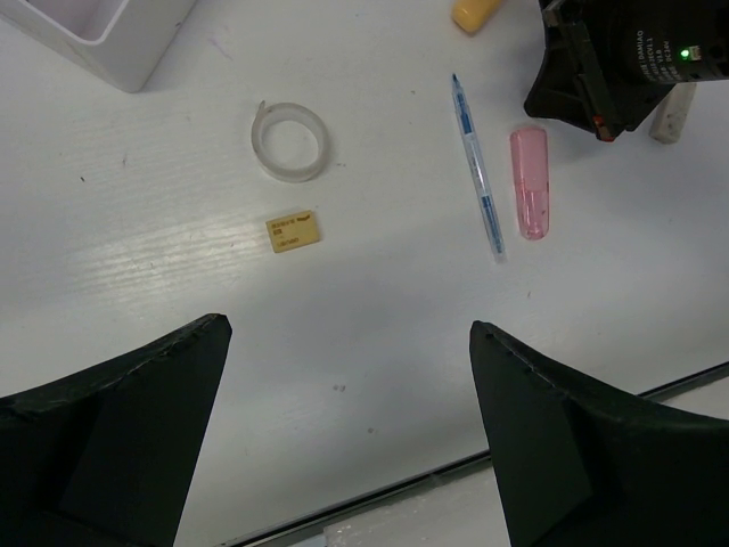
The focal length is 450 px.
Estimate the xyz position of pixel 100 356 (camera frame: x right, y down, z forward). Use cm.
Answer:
(-17.4, 5.2, 29.2)

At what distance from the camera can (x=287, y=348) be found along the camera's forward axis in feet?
1.039

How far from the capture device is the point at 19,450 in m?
0.061

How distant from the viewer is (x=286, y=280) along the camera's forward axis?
12.39 inches

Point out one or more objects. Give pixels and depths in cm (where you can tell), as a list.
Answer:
- thin blue pen (477, 165): 33.7 cm
- small tan eraser (293, 231): 30.3 cm
- clear tape ring (291, 139)
- pink marker (530, 197): 34.0 cm

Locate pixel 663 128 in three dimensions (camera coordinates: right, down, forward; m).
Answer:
(0.243, -0.122, 0.360)

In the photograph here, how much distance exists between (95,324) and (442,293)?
0.241 meters

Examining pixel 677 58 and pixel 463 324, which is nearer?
pixel 677 58

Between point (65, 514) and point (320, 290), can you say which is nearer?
point (65, 514)

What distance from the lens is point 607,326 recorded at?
1.210 feet

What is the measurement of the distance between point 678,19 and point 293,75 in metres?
0.222

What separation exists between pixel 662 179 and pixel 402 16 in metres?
0.253

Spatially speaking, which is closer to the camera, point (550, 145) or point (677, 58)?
point (677, 58)

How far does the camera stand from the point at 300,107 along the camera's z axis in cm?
30.8

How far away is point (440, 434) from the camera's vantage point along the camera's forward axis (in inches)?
13.50

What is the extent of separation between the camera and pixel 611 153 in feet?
1.191

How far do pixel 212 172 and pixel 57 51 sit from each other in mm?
116

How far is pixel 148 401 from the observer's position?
97 mm
